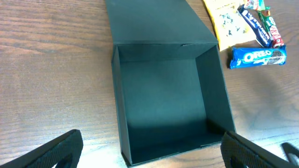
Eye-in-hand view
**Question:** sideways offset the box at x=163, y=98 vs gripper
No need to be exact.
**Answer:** right: 3 cm

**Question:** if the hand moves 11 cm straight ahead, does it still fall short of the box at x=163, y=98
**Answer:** yes

